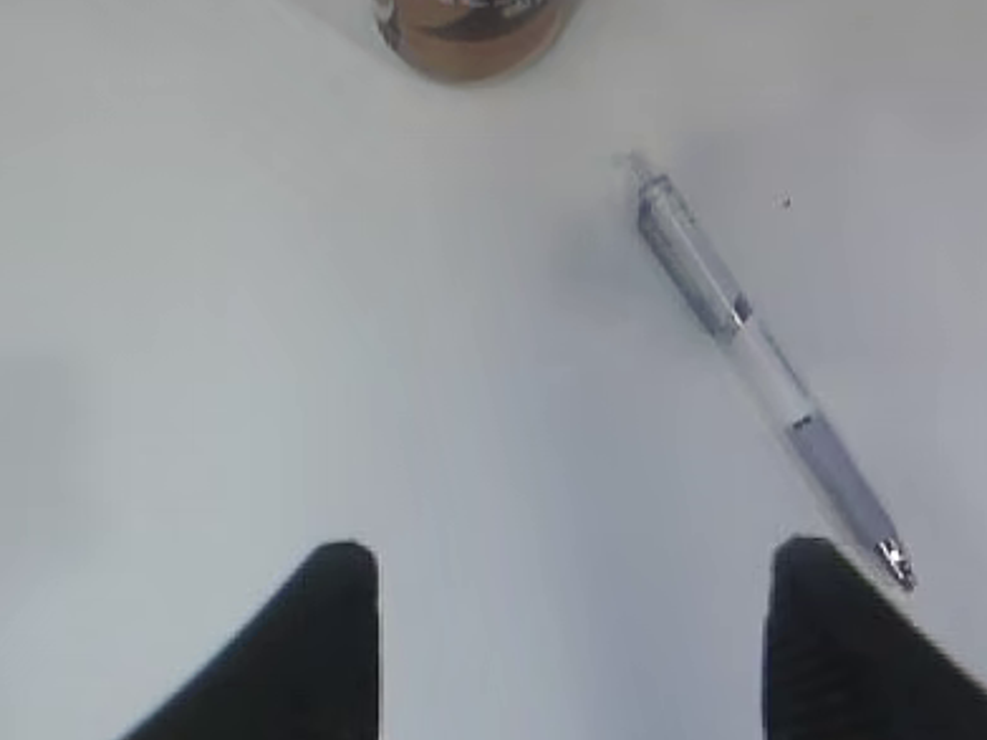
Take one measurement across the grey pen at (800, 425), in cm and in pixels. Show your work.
True size ~ 14.7 cm
Opposite edges: (628, 166), (910, 589)
Apparent size = sqrt((910 - 628)**2 + (589 - 166)**2) = 508 px
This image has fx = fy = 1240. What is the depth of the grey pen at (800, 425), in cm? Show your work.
Depth = focal length * true size / apparent size = 1240 * 14.7 / 508 = 35.9 cm
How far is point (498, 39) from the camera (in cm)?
34.8
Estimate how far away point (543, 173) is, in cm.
37.5
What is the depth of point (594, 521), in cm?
34.9
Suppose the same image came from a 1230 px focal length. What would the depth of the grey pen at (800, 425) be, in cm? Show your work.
Depth = focal length * true size / apparent size = 1230 * 14.7 / 508 = 35.6 cm
